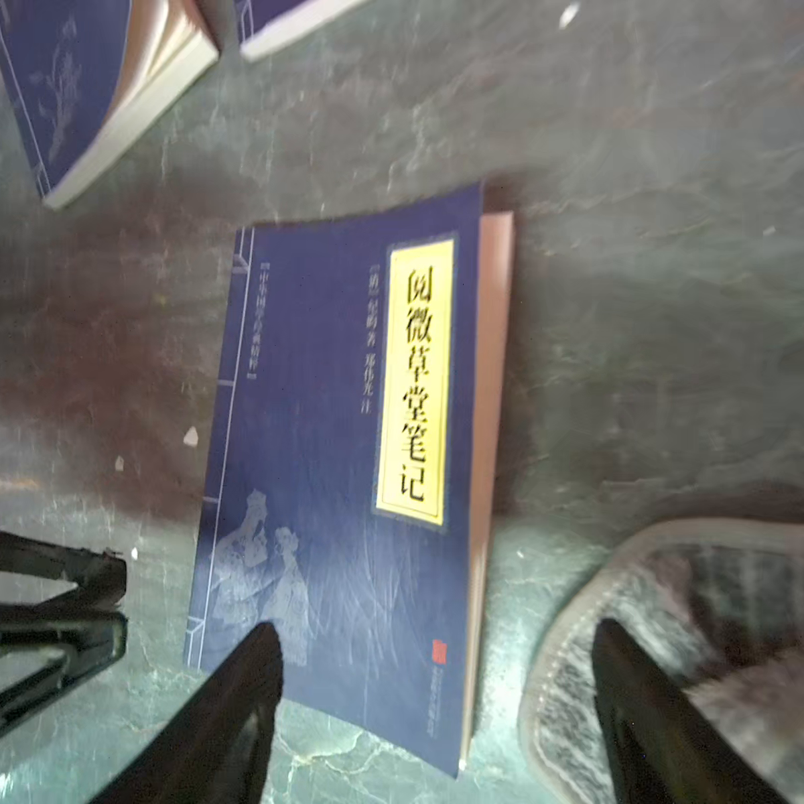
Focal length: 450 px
Q1. Determine whether the cover at (59, 43) must move left or right to become horizontally centred in the image.
A1. right

Q2. Looking at this image, would you say the book at (350, 478) sits to the right of the gripper?
A2. Nope.

Q3. In terms of the image's left and right, which way does the cover at (59, 43) go to reach the yellow title label at (421, 266)?
A3. right

